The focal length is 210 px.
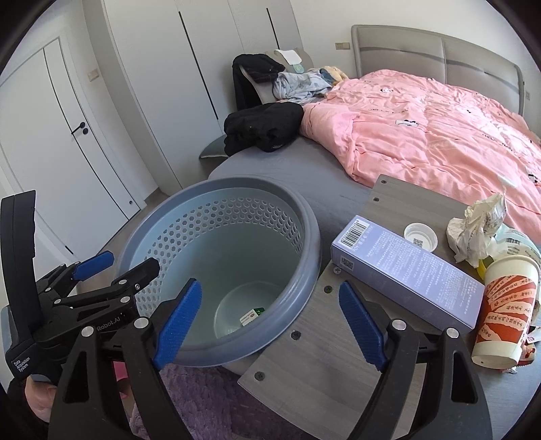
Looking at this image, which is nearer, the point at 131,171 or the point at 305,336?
the point at 305,336

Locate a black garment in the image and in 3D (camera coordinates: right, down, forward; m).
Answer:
(264, 127), at (-0.021, -0.317, 0.612)

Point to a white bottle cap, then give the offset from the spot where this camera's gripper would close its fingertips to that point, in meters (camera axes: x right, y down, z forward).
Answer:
(420,237), offset (0.159, -0.025, 0.051)

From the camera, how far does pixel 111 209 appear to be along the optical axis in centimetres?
142.0

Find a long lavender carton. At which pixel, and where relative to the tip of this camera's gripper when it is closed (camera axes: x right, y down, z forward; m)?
(409, 274), offset (0.107, 0.001, 0.003)

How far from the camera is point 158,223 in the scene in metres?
0.295

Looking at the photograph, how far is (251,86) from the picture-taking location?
1.258m

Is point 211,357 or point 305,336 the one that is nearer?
point 211,357

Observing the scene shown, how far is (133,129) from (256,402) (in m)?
1.708

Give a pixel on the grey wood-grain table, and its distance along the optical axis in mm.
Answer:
(325,342), 146 mm

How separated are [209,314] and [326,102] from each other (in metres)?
1.180

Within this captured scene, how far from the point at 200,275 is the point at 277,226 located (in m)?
0.186

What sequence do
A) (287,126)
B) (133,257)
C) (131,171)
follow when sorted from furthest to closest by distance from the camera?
1. (131,171)
2. (287,126)
3. (133,257)

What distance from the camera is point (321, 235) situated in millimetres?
435

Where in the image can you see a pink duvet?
(440,135)

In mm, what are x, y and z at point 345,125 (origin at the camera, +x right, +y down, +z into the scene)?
(234, -315, 566)

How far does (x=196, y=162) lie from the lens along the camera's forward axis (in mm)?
1401

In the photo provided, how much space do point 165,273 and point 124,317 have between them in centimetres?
22.8

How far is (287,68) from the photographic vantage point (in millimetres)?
1395

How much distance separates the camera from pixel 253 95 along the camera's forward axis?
1317 mm

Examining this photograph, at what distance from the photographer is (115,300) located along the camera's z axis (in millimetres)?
100

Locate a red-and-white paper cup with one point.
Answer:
(506, 311)

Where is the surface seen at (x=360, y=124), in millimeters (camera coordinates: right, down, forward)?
(308, -348, 602)
